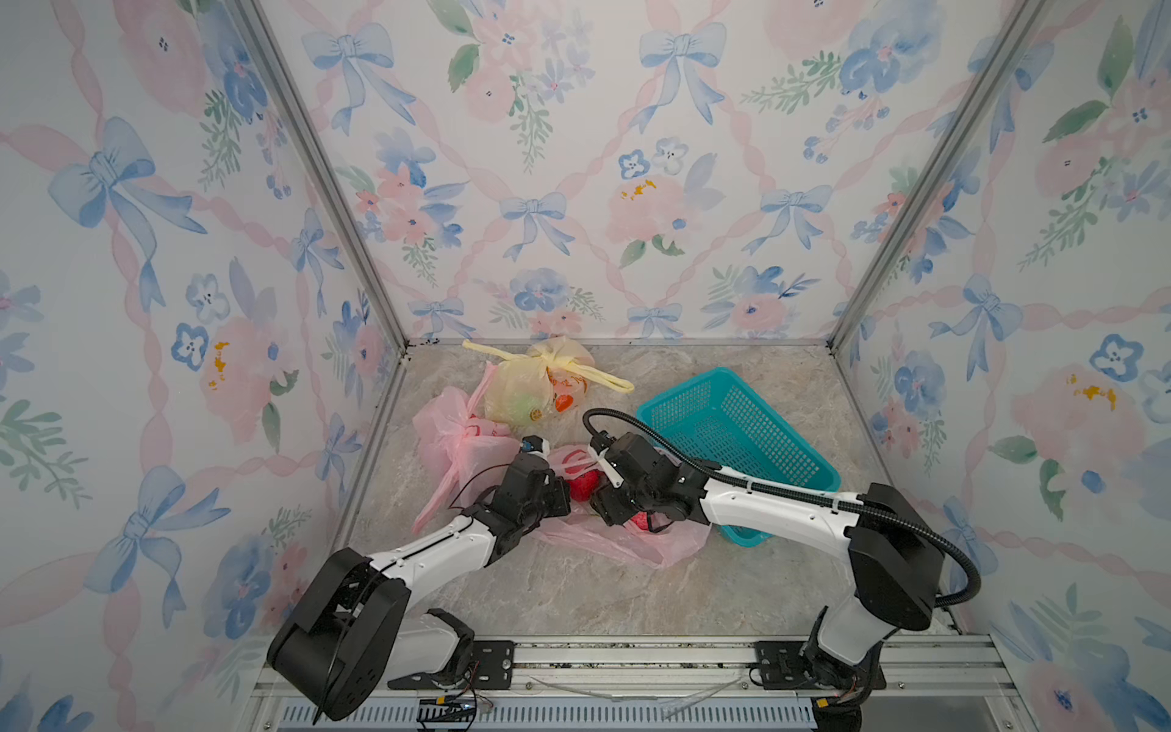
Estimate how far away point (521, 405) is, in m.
1.012
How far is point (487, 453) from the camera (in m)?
0.862
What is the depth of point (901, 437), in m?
1.024
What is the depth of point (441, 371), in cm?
117.6
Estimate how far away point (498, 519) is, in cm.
67.0
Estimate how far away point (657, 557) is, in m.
0.778
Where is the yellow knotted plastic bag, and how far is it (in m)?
(552, 378), 1.044 m
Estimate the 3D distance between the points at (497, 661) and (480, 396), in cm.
49.1
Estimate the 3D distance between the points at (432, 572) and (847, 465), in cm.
89.2
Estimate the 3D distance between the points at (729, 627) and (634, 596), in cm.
17.2
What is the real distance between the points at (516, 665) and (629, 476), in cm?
39.8
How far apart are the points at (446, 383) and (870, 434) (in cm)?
105.8
